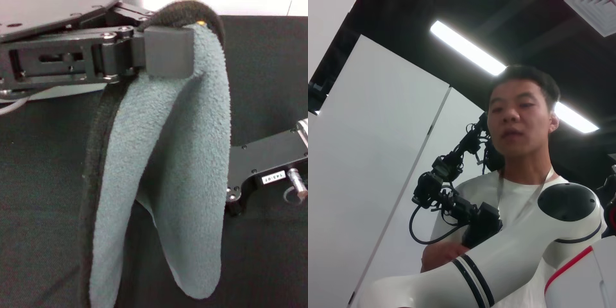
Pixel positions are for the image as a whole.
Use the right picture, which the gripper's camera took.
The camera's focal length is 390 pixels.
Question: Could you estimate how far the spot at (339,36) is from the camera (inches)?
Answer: The camera is 190.0 in from the spot at (339,36).

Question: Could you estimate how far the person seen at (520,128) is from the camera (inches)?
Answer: Its depth is about 34.3 in.

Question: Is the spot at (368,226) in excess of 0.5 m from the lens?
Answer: yep

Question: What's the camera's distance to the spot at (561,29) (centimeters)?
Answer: The depth is 353.6 cm.

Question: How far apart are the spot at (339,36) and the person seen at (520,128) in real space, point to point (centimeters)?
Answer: I'd say 451.0 cm.

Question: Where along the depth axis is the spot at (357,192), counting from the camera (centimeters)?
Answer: 128.8 cm or so.

